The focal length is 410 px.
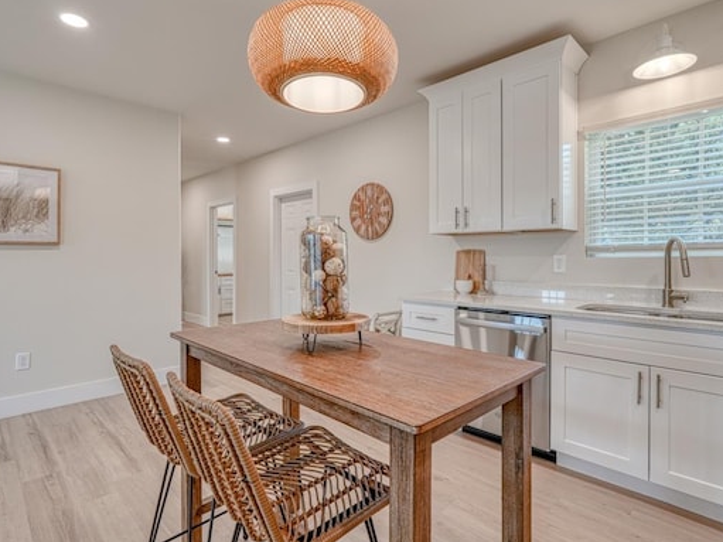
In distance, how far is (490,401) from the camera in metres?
1.12

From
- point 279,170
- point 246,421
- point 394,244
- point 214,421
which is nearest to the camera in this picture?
point 214,421

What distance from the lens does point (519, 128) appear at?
2.70 meters

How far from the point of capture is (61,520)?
1.86 metres

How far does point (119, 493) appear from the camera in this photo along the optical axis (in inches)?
82.1

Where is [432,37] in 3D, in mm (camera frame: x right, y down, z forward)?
(441, -1471, 2566)

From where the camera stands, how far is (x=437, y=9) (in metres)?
2.28

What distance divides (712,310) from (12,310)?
15.0 feet

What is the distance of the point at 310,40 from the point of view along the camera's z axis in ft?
3.92

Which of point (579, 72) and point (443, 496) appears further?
point (579, 72)

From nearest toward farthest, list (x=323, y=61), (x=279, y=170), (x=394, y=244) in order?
1. (x=323, y=61)
2. (x=394, y=244)
3. (x=279, y=170)

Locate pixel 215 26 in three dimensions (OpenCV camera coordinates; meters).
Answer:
(-0.88, -1.47, 2.40)

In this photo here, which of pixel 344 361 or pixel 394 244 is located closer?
pixel 344 361

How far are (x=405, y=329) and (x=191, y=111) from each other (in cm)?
281

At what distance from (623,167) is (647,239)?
0.47 m

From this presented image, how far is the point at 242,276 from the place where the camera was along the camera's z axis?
226 inches

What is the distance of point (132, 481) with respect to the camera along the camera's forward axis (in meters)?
2.19

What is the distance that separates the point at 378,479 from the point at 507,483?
0.41m

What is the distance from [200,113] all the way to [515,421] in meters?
3.78

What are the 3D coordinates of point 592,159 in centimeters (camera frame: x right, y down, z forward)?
(150, -73, 272)

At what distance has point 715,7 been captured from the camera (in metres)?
2.28

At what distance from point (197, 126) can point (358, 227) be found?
1.98m

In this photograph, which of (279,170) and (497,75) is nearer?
(497,75)
